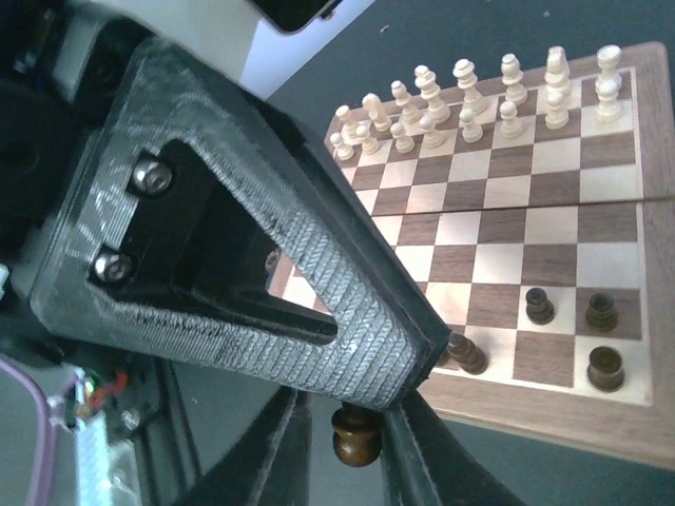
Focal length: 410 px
Query: How far do the arm's fingertips sit from the board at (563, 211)? In cm, please. Round it. Tell me briefly.
Result: My estimate: 24 cm.
Query: How far do the arm's fingertips sit from the dark pawn at (540, 310)? In cm, please. Round it. Tell me briefly.
Result: My estimate: 18 cm.
